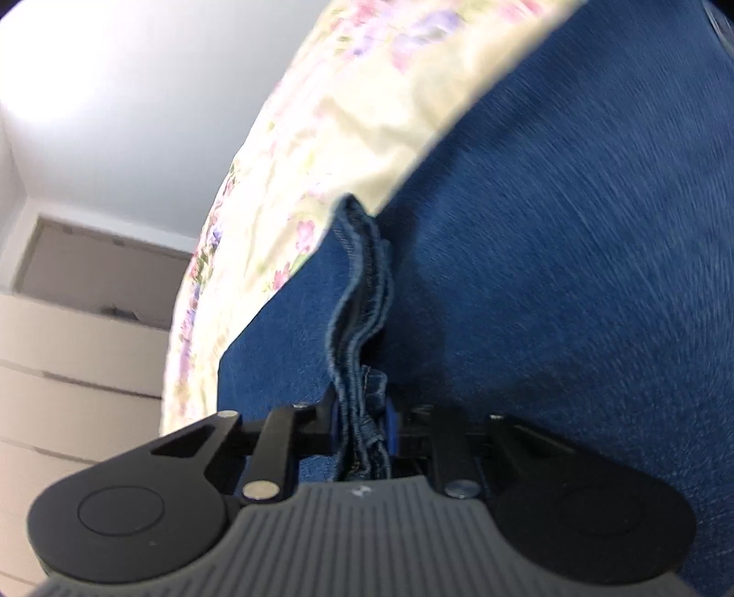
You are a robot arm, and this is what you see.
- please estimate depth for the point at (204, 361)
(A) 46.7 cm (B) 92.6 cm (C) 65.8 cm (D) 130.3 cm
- (A)
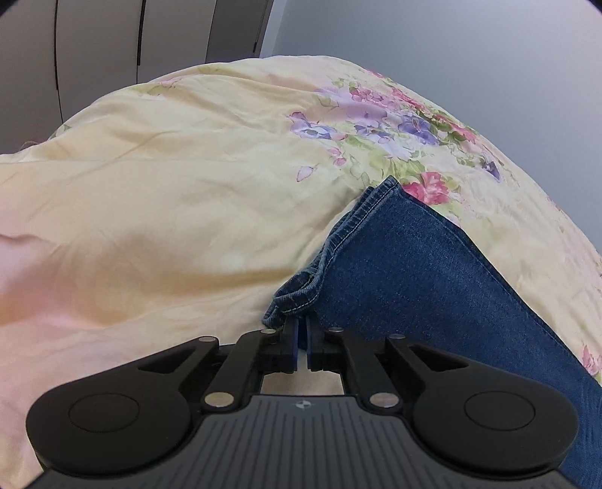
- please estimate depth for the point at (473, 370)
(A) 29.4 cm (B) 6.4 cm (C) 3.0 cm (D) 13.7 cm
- (B)
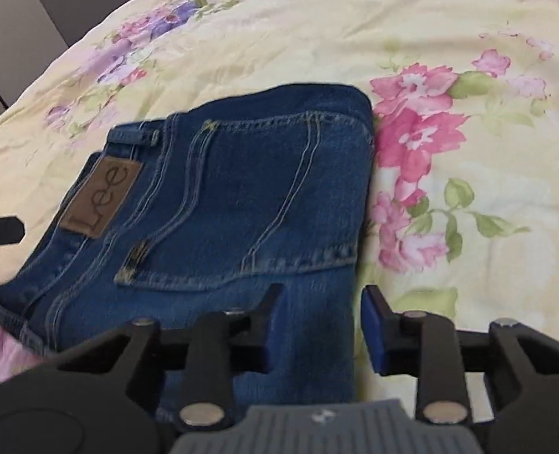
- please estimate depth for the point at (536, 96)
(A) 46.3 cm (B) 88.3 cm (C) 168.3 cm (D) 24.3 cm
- (D)
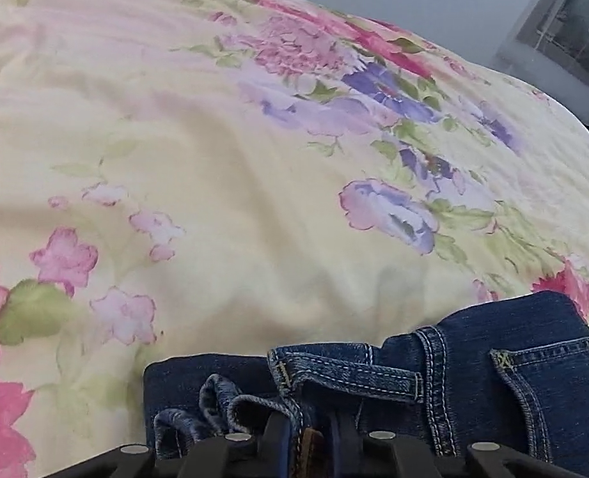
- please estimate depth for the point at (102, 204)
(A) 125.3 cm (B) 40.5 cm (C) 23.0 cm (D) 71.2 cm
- (C)
